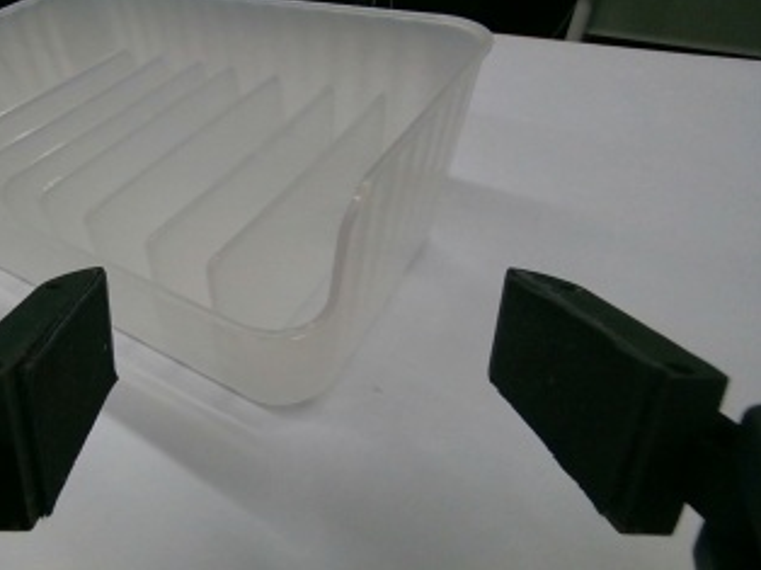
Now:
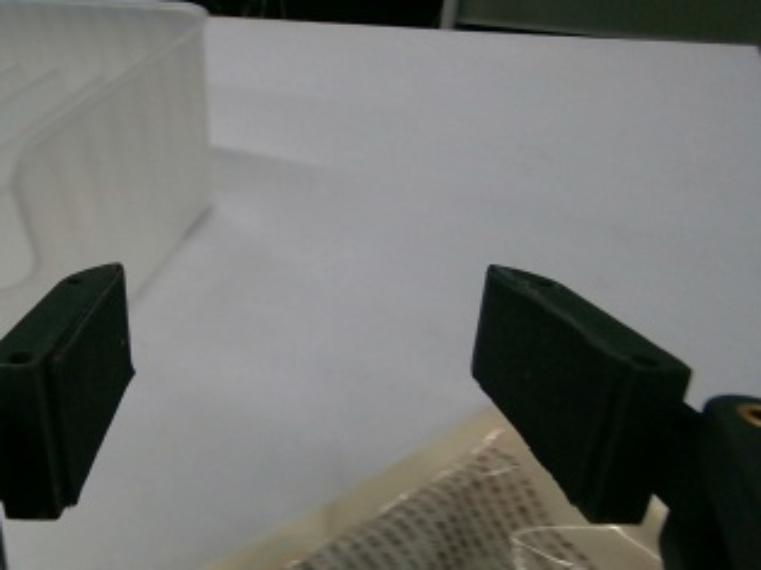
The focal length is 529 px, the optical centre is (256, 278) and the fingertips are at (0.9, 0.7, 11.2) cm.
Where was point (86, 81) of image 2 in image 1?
[313, 93]
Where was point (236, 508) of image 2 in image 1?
out of view
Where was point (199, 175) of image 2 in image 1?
[432, 207]
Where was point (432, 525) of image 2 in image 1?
out of view
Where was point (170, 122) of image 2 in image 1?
[438, 153]
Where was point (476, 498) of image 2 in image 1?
out of view
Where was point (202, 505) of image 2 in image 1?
out of view
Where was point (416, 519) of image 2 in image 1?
out of view
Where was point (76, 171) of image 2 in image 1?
[379, 207]
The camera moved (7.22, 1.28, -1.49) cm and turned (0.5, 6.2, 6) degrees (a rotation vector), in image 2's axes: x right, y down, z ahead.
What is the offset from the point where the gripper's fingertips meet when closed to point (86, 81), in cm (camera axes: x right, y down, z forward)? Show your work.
In image 1: (313, 93)
Lens distortion: small
Corrected for the turn = (313, 93) rotated by (-0.5, -6.2, -6) degrees = (236, 97)
Shift in x = 236 − 86 = 150 px
Pixels from centre = 236 − 256 = -20 px
Depth = (focal length × move right − pixels from centre × move ahead) ÷ shift = (529 × 7.22 − (-20) × (-1.49)) ÷ 150 = (3819.38 − 29.8) ÷ 150 = 3789.58 ÷ 150 = 25.3 cm
Right of the camera = (x − centre x) × depth ÷ focal length = (86 − 256) × 25.3 ÷ 529 = -8.1 cm
Down from the camera = (y − centre y) × depth ÷ focal length = (81 − 278) × 25.3 ÷ 529 = -9.4 cm
From the fingertips = (right, down, depth) − fingertips = (-8.1, -9.4, 25.3) − (0.9, 0.7, 11.2) = (-9.0, -10.1, 14.1) cm
Would closing now pinch that exact spot? no
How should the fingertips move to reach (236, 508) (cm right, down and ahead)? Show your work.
In image 1: out of view, so can't triangulate
Estimated depth ≈ 16.2 cm
Right of the camera = (x − centre x) × depth ÷ focal length = (236 − 256) × 16.2 ÷ 529 = -0.6 cm
Down from the camera = (y − centre y) × depth ÷ focal length = (508 − 278) × 16.2 ÷ 529 = 7.0 cm
From the fingertips = (right, down, depth) − fingertips = (-0.6, 7.0, 16.2) − (0.9, 0.7, 11.2) = (-1.5, 6.3, 5.0) cm
Would closing now pinch that exact spot? no
